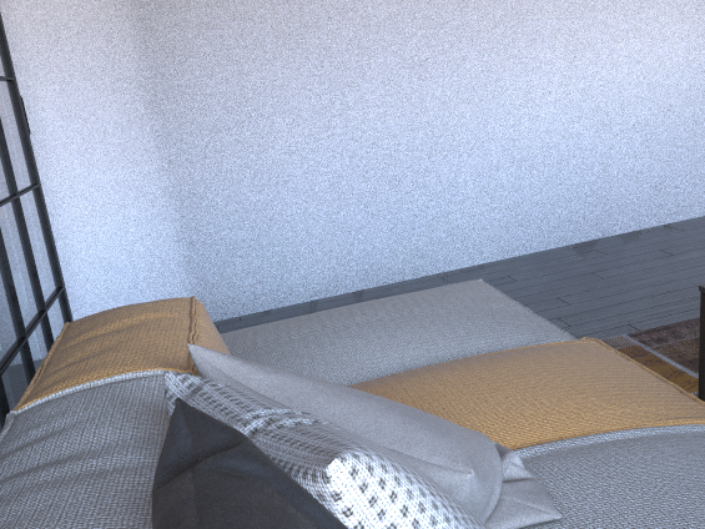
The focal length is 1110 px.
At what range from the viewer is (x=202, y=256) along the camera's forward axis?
5111 mm

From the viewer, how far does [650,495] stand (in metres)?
1.37

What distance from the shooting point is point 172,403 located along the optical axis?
1.19 m

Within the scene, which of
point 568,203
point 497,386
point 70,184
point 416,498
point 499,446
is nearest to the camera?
point 416,498

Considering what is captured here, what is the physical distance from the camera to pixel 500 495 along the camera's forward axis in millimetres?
1384

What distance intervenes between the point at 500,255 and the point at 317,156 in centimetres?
100

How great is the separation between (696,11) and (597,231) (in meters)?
1.17

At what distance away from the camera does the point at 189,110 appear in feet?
16.4

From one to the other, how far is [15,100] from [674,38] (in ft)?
10.1

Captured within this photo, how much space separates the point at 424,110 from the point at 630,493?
154 inches

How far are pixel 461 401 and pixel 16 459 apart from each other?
0.83 m

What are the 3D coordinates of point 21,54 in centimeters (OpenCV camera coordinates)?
(-143, -91, 488)

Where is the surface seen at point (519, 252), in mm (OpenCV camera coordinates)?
(809, -57, 5313)

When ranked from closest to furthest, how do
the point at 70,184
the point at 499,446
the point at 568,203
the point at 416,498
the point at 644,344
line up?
the point at 416,498 < the point at 499,446 < the point at 644,344 < the point at 70,184 < the point at 568,203

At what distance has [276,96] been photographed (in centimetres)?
505

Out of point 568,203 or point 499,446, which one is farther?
point 568,203

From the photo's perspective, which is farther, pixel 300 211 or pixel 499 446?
pixel 300 211

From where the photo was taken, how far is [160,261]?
5.09 meters

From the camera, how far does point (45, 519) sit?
1.05 metres

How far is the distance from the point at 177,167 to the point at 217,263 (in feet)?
1.55

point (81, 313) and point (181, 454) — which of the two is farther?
point (81, 313)

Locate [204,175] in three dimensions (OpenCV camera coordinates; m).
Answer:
(-0.67, -0.40, 5.06)

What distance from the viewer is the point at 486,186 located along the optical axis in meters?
5.25
